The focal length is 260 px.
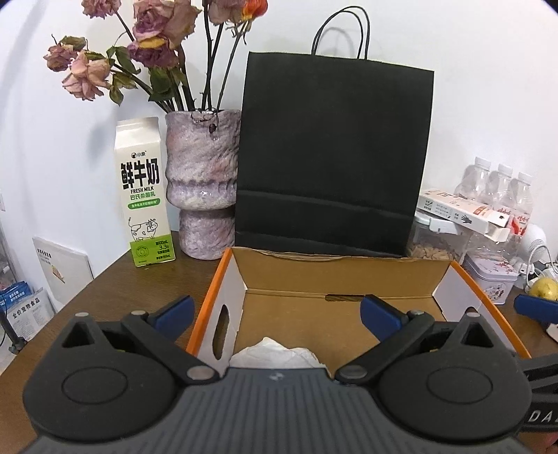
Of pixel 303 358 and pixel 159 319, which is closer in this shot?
pixel 159 319

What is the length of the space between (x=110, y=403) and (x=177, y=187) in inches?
14.06

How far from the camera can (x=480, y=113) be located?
1.074ft

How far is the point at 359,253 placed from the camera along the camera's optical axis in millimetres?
359

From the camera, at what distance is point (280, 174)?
345mm

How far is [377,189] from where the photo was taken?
0.32m

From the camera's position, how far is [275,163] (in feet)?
1.12

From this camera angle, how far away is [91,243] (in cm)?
63.5

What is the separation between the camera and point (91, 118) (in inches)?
18.52

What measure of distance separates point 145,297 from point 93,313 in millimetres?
84

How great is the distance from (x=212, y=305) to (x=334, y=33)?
44.0 cm

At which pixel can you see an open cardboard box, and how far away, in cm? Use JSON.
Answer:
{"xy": [334, 275], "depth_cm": 33.7}

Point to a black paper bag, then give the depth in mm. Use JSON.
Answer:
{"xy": [331, 153], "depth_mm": 321}

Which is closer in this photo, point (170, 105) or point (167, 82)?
point (167, 82)

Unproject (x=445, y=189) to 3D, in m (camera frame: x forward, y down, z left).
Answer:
(0.402, -0.080, -0.308)

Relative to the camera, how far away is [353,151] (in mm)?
313

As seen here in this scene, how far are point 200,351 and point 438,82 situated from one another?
0.51m

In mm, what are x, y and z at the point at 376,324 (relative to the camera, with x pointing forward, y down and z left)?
(116, 45, -49)

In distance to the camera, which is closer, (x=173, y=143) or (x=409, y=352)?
(x=409, y=352)

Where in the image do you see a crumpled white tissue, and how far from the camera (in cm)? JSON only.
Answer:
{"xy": [279, 354], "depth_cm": 24.6}
